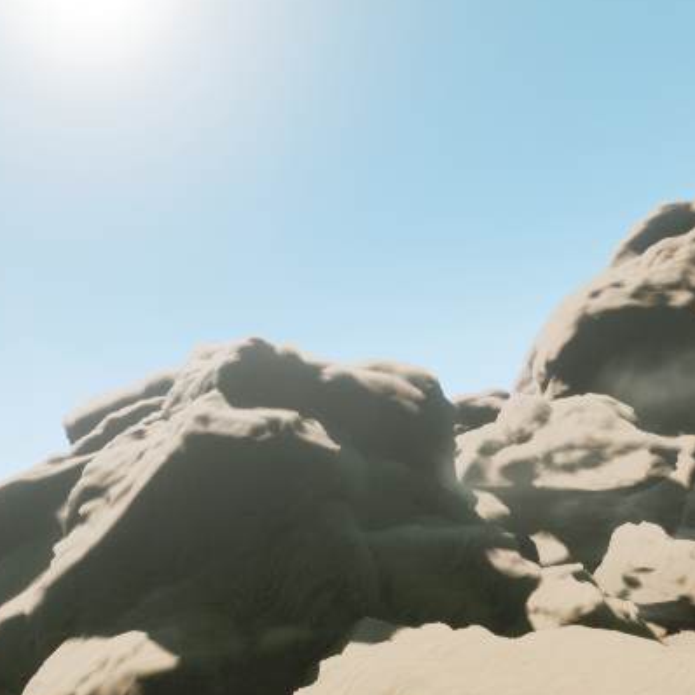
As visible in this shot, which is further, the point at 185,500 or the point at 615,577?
the point at 615,577

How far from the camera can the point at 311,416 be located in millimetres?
59560

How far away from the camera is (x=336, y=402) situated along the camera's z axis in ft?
214

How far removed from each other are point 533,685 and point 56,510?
4333 centimetres

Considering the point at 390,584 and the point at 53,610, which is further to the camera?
the point at 390,584

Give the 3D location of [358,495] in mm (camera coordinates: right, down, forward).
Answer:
(1398, 14828, 54081)

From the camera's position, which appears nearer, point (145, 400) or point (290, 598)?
point (290, 598)

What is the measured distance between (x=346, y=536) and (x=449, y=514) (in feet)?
66.6

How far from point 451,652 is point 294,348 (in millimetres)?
45123

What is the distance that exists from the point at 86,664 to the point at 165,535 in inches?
497

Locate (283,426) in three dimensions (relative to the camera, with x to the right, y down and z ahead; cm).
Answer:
(-534, 754, 5094)

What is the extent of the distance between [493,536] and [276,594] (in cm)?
2094

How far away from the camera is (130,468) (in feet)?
169

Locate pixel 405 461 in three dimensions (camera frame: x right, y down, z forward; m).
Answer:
(7.04, 13.64, 63.21)

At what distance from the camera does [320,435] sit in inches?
2107

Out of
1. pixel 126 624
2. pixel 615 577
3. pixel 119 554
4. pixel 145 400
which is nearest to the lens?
pixel 126 624

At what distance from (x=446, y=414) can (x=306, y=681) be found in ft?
138

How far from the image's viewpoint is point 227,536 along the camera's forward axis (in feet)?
148

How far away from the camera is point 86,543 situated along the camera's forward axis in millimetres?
43621

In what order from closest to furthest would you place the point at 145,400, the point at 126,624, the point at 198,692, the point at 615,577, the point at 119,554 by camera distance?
the point at 198,692
the point at 126,624
the point at 119,554
the point at 615,577
the point at 145,400

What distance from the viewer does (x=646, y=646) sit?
103 feet

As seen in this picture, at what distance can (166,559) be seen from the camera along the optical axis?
44410mm

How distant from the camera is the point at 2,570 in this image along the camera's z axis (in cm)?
4941
